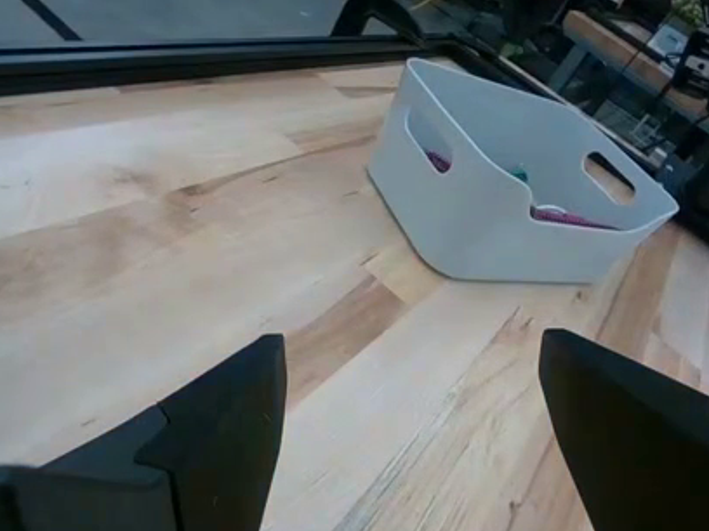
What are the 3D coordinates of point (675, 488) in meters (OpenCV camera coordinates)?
(0.038, 0.027, 0.067)

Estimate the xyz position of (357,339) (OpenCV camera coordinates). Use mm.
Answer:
(1, 36, 277)

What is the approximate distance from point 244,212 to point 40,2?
88.39 inches

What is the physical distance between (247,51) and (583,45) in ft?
5.508

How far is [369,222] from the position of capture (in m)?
0.359

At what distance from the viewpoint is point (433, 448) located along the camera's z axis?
9.73 inches

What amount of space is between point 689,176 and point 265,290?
1.991 feet

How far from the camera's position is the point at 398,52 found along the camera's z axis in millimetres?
618

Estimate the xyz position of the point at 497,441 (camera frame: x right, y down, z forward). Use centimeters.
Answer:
(6.8, 8.4, 26.8)

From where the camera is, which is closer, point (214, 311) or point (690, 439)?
point (690, 439)

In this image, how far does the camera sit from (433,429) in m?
0.256

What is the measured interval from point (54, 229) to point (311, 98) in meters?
0.264

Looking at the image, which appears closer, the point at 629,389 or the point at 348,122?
the point at 629,389

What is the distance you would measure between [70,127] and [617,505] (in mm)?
309

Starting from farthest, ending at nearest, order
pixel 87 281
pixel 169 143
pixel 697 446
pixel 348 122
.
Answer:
pixel 348 122 → pixel 169 143 → pixel 87 281 → pixel 697 446

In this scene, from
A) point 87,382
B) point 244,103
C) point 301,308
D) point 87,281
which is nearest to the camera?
point 87,382

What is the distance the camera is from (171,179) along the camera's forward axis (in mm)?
305

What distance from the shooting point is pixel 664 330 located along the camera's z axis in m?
0.432

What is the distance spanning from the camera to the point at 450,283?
34.9cm

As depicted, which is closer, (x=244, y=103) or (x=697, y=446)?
(x=697, y=446)

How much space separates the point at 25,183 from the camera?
0.256 metres

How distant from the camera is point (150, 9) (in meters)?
2.431
